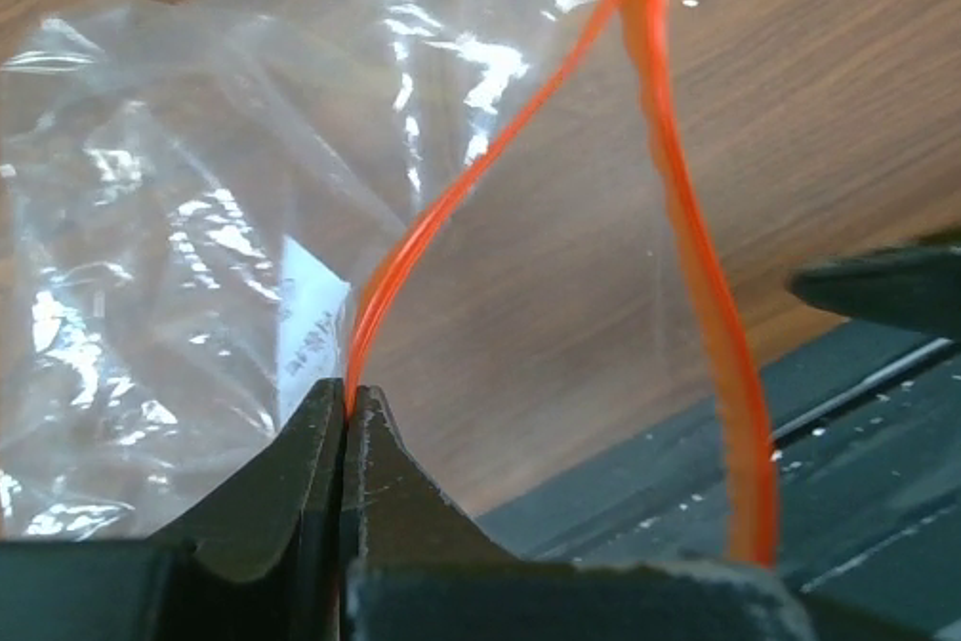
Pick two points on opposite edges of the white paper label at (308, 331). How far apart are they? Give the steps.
Real span: about 2.4 cm
Endpoints: (278, 330), (335, 333)
Apparent span = sqrt((335 - 278)^2 + (333 - 330)^2) = 57 px
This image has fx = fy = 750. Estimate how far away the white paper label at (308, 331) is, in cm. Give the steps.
Distance from the camera = focal length * real span / apparent span = 750 * 2.4 / 57 = 31.6 cm
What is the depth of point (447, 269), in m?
0.32
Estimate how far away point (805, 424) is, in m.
0.34
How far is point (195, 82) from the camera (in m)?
0.31
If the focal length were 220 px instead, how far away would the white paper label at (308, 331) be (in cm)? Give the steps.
Distance from the camera = focal length * real span / apparent span = 220 * 2.4 / 57 = 9.3 cm
